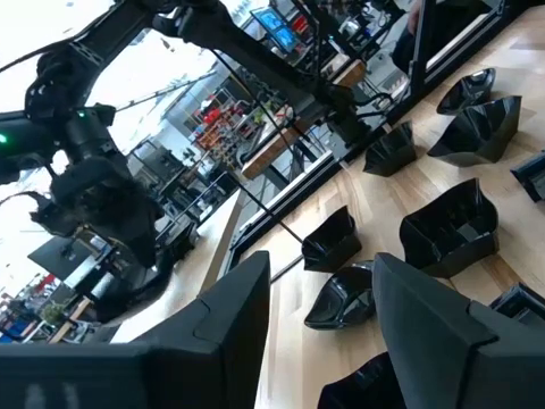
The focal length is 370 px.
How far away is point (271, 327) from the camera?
0.51 m

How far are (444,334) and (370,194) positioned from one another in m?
0.52

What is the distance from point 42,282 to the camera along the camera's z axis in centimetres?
386.7

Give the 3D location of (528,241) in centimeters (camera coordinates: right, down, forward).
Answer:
(20.7, 3.0, 28.3)

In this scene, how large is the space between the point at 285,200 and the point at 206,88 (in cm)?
343.4

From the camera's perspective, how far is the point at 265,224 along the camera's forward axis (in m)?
0.82

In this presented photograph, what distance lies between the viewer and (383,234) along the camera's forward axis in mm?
455

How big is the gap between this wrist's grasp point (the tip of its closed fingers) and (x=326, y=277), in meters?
0.39

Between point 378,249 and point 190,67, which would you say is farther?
point 190,67

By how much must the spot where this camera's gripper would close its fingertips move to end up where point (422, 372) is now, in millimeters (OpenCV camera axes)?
(15, 15, -34)

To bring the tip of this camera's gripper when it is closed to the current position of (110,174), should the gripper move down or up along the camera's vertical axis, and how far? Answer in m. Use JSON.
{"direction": "up", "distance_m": 0.050}

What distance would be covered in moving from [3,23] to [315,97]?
4.57 m

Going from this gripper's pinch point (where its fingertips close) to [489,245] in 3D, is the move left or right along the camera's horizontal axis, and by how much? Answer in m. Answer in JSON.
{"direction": "right", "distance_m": 0.171}

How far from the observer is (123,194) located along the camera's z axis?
0.41 m

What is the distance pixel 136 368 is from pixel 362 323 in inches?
14.45

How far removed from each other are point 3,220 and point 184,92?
228.4 centimetres

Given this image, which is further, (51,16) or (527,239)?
(51,16)

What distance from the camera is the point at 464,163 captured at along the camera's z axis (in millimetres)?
439

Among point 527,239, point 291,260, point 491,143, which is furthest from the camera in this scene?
point 291,260

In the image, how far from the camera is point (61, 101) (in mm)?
435

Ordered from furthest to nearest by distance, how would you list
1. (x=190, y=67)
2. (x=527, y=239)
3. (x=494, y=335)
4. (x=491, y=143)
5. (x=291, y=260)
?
(x=190, y=67), (x=291, y=260), (x=491, y=143), (x=527, y=239), (x=494, y=335)

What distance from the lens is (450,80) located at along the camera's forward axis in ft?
2.49

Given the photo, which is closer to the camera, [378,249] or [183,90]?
[378,249]

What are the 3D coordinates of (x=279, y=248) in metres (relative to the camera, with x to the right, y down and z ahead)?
(0.015, 0.082, 0.692)

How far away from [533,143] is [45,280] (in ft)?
14.57

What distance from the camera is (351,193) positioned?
62.3 centimetres

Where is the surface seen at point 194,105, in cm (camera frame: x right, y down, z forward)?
(-83.4, -107.0, 403.0)
